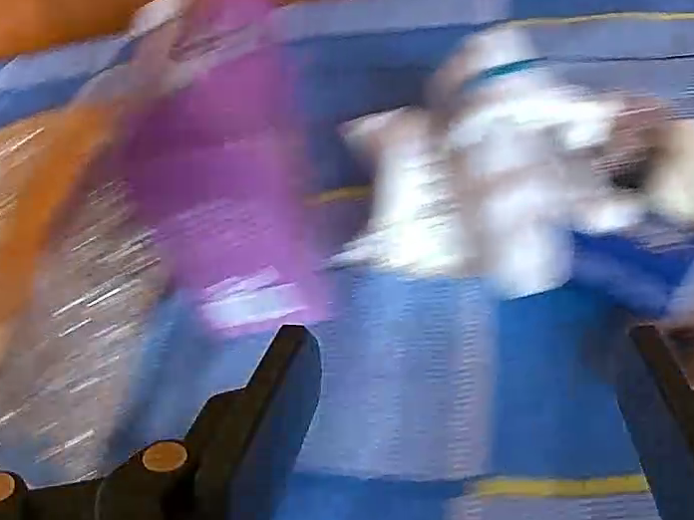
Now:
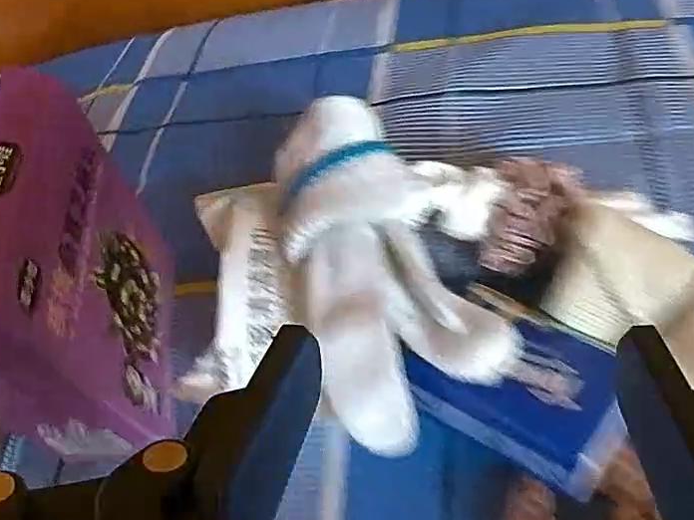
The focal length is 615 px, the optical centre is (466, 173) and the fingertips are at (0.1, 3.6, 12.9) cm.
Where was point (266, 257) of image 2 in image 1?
[433, 149]
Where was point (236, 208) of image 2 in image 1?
[397, 120]
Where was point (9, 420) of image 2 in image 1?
[194, 274]
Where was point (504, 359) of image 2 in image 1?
[622, 222]
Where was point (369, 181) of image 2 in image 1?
[523, 89]
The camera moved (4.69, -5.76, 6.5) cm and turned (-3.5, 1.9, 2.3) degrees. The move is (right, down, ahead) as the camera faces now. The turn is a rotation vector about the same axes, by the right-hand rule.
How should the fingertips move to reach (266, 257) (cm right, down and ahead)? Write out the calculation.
Same point in image 1: (433, 149)
Lens distortion: small
Corrected for the turn = (433, 149) rotated by (3.5, -1.9, -2.3) degrees = (411, 113)
Shift in x = 411 - 266 = 145 px
Pixels from centre = 411 - 466 = -55 px
Depth = (focal length · move right - pixels from centre · move ahead) / shift = (615 · 4.69 - (-55) · 6.5) / 145 = (2884.35 - (-357.5)) / 145 = 3241.85 / 145 = 22.4 cm
Right of the camera ≈ -7.6 cm
Down from the camera ≈ 3.2 cm
From the fingertips = (right, down, depth) - fingertips = (-7.6, 3.2, 22.4) - (0.1, 3.6, 12.9) = (-7.7, -0.4, 9.5) cm
Would the fingertips close on that exact spot? no
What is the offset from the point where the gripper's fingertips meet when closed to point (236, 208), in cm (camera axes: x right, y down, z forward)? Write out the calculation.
Same point in image 1: (397, 120)
Lens distortion: too large to triangulate
Depth by eye ≈ 24.1 cm
Right of the camera ≈ -9.5 cm
Down from the camera ≈ 1.4 cm
From the fingertips = (right, down, depth) - fingertips = (-9.5, 1.4, 24.1) - (0.1, 3.6, 12.9) = (-9.6, -2.2, 11.2) cm
Would the fingertips close on that exact spot? no
